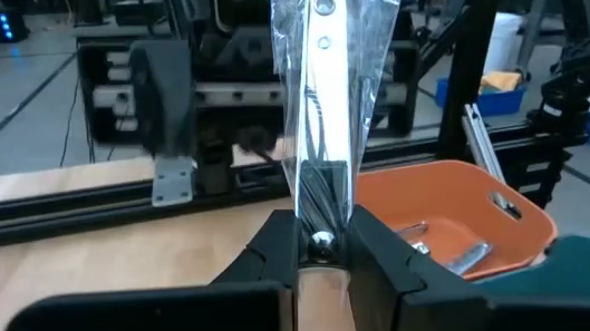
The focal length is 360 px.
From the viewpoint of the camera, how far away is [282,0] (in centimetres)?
11.7

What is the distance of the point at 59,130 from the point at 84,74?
3046mm

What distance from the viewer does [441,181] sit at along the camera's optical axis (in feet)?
1.423

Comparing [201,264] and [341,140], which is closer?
[341,140]

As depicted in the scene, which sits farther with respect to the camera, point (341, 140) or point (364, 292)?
point (341, 140)

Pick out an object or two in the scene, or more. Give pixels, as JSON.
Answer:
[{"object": "clear wrapper", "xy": [321, 85]}]

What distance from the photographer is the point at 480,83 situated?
20.26 inches

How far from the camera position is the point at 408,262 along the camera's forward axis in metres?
0.070

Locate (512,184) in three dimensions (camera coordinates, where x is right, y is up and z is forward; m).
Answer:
(0.367, -0.032, 0.614)

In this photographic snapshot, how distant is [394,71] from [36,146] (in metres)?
2.958

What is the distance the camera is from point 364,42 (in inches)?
4.36

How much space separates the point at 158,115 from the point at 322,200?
11.3 centimetres

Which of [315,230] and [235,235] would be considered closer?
[315,230]

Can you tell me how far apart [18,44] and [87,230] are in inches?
243.50

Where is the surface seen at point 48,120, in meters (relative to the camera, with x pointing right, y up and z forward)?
(-2.011, 0.364, 2.872)

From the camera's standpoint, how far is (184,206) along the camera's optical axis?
0.464 meters

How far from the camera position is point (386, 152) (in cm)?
58.6

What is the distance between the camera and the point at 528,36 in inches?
133.74
